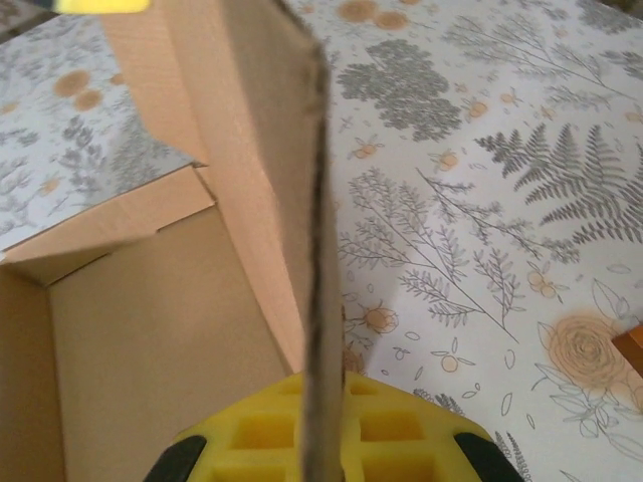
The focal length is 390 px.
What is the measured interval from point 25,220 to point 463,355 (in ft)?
1.157

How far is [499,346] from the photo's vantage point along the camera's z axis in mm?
226

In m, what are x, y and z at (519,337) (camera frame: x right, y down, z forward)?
(0.114, 0.057, 0.227)

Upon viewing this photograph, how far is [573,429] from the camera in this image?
20.2 centimetres

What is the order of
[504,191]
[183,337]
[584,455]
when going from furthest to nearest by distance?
[504,191], [183,337], [584,455]

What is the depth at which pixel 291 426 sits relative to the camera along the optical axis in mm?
72

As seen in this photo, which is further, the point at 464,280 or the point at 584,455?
the point at 464,280

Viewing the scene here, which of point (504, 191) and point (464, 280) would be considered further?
point (504, 191)

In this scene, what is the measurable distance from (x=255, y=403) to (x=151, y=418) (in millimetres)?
192

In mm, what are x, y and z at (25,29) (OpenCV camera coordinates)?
(-364, -257, 473)

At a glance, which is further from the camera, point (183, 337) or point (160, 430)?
point (183, 337)

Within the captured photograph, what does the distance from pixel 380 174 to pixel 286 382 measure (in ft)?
0.760

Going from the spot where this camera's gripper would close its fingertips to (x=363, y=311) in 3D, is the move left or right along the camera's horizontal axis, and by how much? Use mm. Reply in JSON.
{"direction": "right", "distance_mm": 23}

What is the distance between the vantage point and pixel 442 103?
32.2 centimetres

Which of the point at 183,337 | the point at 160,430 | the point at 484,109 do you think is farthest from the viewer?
the point at 484,109

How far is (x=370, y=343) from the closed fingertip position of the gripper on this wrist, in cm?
14.8

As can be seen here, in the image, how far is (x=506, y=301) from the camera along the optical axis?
23.8 cm

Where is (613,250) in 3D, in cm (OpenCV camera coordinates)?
(18.2, 0.6, 24.4)

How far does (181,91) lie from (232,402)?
181 mm

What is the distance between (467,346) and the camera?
0.749 ft

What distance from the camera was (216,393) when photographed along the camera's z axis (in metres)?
0.230

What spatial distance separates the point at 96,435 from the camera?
227mm

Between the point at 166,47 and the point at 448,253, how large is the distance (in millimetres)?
205

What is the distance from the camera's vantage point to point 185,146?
0.843 ft

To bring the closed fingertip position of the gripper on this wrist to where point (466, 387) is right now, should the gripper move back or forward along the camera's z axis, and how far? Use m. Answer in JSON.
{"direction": "forward", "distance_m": 0.125}

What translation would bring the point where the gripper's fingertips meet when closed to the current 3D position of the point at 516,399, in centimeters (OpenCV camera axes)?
(10.4, 5.1, 11.9)

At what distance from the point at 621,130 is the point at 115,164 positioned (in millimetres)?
405
